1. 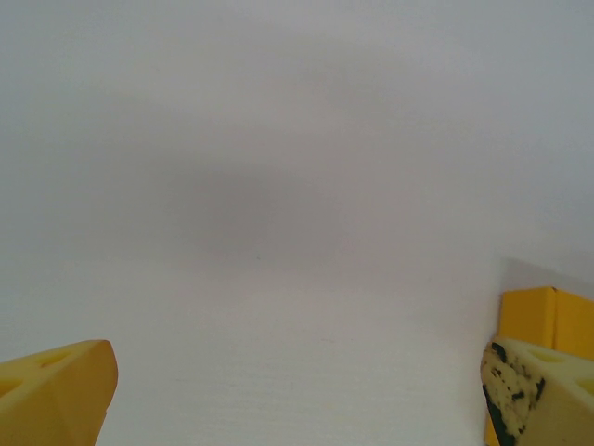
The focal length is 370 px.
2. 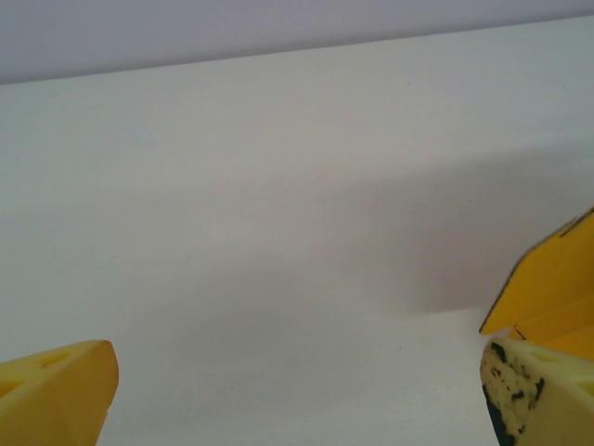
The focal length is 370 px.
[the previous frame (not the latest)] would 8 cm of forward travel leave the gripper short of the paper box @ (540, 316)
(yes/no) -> Yes.
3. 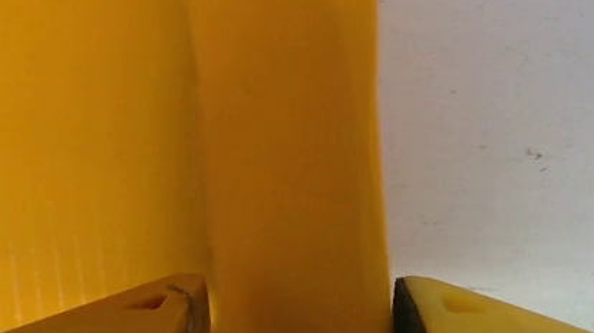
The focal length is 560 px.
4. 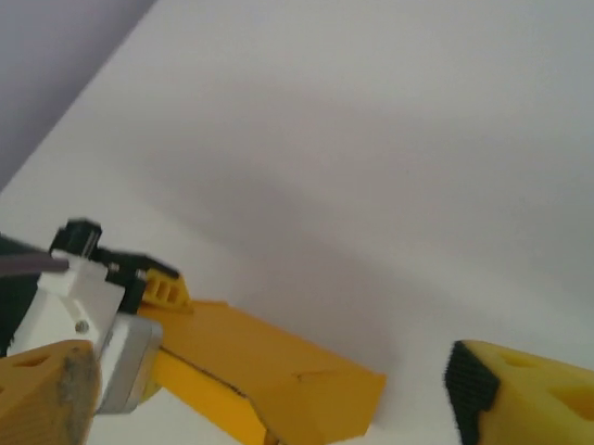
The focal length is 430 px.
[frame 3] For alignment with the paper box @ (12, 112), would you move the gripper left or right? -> Left.
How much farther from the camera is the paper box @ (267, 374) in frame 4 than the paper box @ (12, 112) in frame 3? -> 9.6 cm.
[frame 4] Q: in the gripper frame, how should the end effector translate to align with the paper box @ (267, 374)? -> Left: 0.2 cm / down: 9.5 cm.
